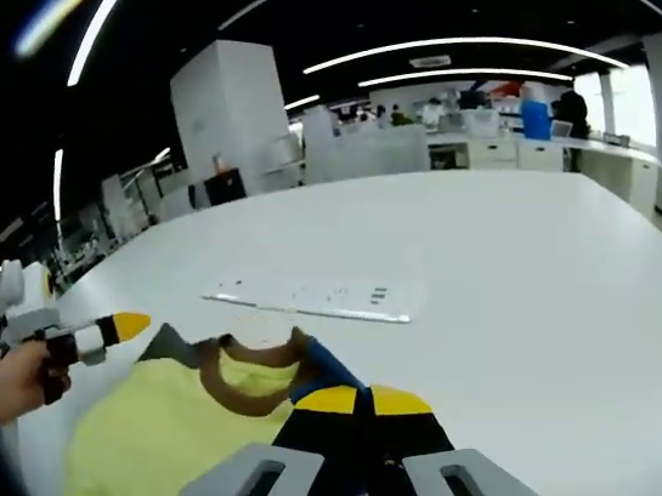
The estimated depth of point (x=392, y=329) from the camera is 19.7 cm.
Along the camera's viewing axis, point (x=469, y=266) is 24.0 cm out.
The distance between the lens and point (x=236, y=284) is 33.8 cm.
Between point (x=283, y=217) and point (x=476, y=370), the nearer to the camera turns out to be point (x=476, y=370).
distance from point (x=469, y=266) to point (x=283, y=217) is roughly 42.4 cm
